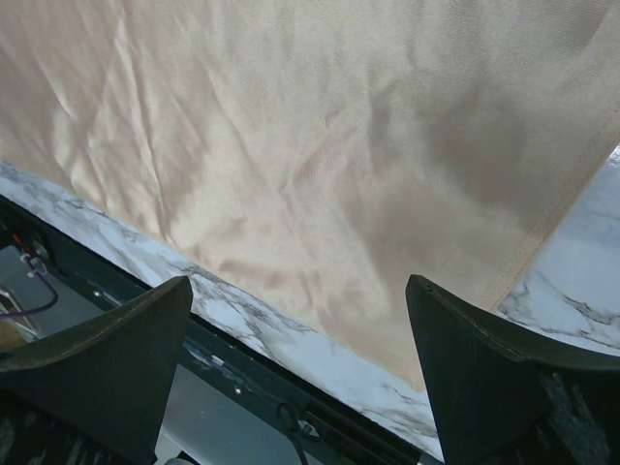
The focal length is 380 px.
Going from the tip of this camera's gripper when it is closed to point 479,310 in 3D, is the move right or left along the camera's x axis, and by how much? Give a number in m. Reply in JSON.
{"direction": "right", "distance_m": 0.052}

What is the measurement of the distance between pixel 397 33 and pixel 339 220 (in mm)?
101

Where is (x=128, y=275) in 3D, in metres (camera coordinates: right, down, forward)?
(-0.213, 0.047, 0.437)

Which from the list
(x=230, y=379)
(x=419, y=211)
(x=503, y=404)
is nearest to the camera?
(x=503, y=404)

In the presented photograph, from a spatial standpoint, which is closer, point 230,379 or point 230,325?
point 230,325

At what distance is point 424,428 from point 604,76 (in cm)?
26.5

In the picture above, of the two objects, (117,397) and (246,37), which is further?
(246,37)

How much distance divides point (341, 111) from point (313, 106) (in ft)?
0.05

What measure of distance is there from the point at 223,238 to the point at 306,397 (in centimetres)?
18.5

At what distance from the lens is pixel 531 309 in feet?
0.61

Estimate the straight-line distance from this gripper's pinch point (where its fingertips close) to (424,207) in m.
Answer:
0.08

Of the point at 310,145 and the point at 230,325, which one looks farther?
the point at 230,325

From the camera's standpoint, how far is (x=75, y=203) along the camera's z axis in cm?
39.5

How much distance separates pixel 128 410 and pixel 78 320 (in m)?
0.68

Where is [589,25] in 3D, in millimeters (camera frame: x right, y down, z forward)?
(86, -65, 117)

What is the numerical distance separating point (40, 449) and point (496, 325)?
99 millimetres

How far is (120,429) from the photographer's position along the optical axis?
0.09 m

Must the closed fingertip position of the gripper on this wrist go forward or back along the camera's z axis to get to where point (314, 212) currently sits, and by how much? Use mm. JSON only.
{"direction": "forward", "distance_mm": 74}

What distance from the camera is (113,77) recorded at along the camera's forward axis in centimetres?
24.8

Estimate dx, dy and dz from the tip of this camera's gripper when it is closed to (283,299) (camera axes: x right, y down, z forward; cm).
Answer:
(-1.6, 3.0, 14.2)

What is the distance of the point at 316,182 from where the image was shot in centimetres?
21.0

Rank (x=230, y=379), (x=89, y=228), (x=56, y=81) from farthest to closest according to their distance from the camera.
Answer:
(x=230, y=379) > (x=89, y=228) > (x=56, y=81)

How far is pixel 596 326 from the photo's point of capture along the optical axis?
0.17 m

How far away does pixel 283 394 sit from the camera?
15.46 inches

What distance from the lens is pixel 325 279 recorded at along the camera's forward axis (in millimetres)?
252

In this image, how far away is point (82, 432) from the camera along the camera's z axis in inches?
3.12

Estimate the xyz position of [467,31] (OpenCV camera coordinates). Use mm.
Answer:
(55, -73, 135)
